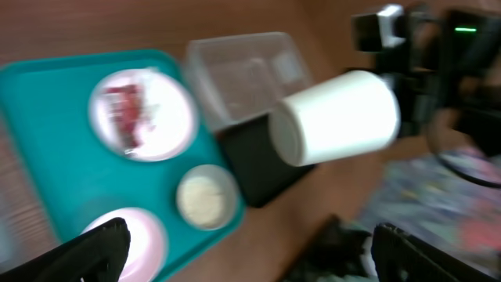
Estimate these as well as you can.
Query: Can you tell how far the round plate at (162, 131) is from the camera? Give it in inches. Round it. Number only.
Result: 20
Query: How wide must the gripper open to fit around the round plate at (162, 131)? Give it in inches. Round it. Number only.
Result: 8
